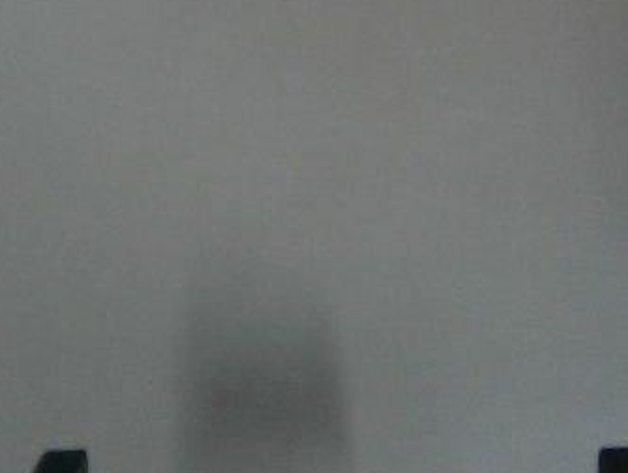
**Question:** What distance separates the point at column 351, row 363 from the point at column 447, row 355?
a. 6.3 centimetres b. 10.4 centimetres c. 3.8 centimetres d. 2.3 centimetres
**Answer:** d

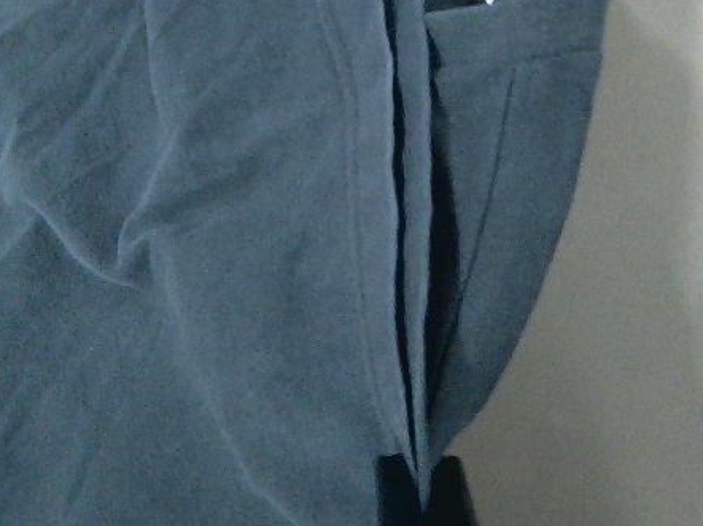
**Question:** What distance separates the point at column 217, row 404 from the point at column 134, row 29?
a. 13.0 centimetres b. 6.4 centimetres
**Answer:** a

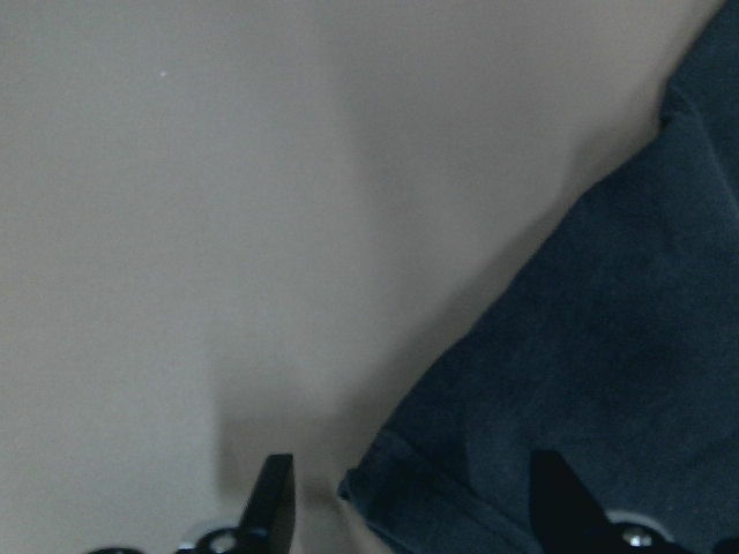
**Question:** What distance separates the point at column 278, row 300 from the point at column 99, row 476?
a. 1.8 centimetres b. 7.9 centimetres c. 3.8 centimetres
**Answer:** b

